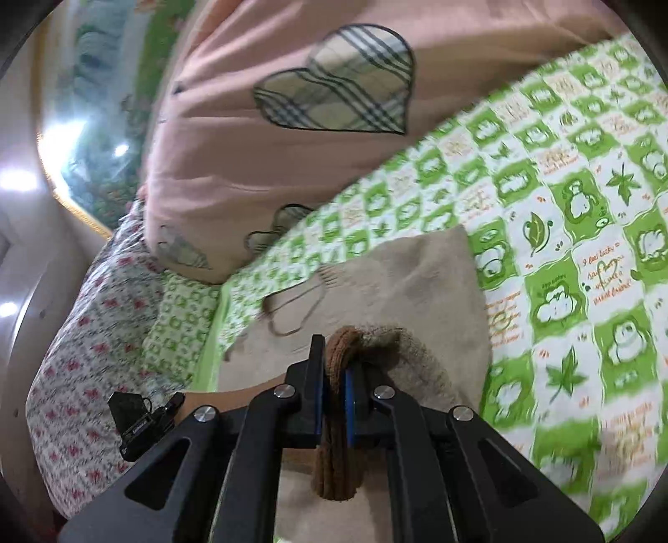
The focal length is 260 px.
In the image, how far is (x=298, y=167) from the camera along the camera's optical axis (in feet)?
1.178

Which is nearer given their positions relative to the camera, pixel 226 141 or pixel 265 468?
pixel 265 468

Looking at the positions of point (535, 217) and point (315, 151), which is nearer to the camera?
point (535, 217)

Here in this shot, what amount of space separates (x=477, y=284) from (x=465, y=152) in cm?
13.0

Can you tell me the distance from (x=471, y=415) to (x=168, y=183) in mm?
561

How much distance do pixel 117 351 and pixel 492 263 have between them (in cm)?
89.6

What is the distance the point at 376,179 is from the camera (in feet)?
0.950

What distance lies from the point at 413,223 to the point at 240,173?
11.91 inches

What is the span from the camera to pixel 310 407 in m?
0.075

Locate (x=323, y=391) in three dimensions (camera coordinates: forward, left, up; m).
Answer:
(0.086, 0.003, -0.041)

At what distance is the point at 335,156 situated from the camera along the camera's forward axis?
1.093ft

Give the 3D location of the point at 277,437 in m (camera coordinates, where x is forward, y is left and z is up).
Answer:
(0.061, 0.015, -0.045)

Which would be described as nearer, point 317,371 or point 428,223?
point 317,371

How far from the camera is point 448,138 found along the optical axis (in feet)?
0.720

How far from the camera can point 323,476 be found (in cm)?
9.1

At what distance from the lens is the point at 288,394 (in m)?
0.076

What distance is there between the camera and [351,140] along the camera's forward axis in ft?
1.017
